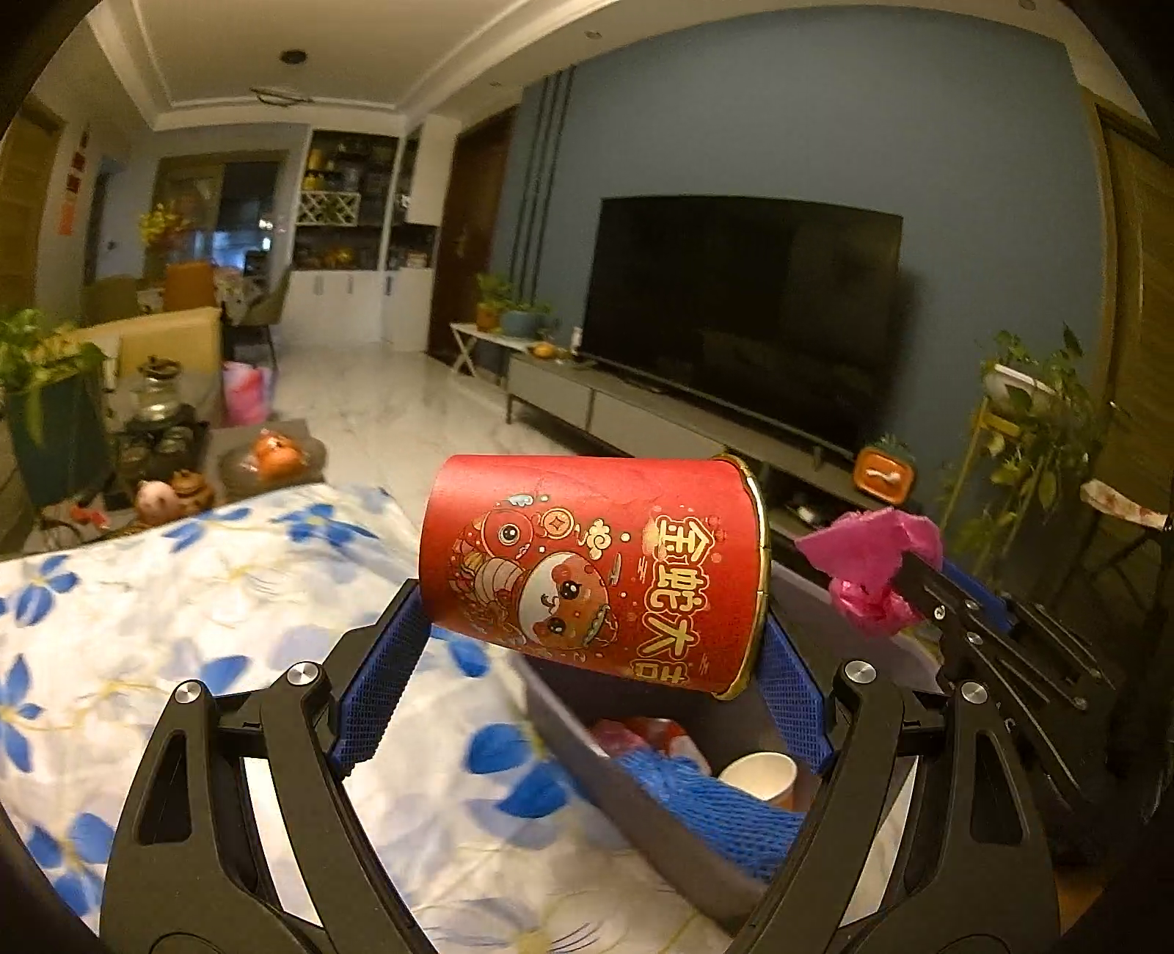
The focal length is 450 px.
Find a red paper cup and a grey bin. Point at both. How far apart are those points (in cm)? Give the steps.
Red paper cup: at (595, 569), depth ~ 8.9 cm
Grey bin: at (646, 815), depth ~ 15.1 cm
Difference across the image ~ 13.5 cm
Depth difference = 15.1 - 8.9 = 6.2 cm
Distance = sqrt(difference across the image**2 + depth difference**2) = sqrt(13.5**2 + 6.2**2) = 14.9 cm
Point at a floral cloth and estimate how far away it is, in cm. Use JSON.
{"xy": [221, 610], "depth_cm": 20.2}
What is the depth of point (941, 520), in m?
1.104
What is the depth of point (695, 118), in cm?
156.4
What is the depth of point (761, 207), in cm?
135.4
